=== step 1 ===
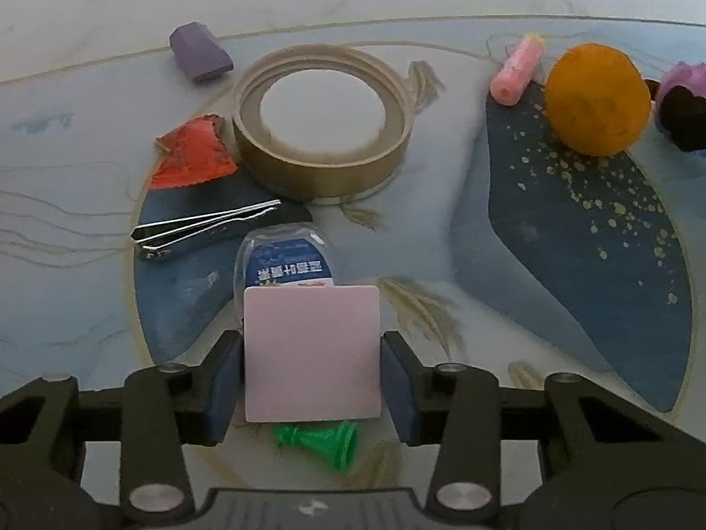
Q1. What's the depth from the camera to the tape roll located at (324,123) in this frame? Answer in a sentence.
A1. The range from the camera to the tape roll located at (324,123) is 21.1 centimeters.

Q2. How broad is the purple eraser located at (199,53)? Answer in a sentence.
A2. The physical width of the purple eraser located at (199,53) comes out to 2.4 centimeters.

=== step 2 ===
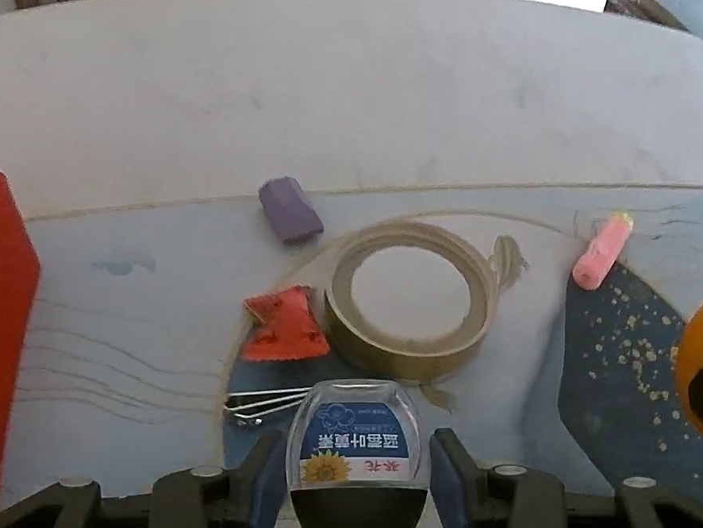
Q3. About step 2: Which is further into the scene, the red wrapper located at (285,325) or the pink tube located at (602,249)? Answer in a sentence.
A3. Between the red wrapper located at (285,325) and the pink tube located at (602,249), the object deeper in the scene is the pink tube.

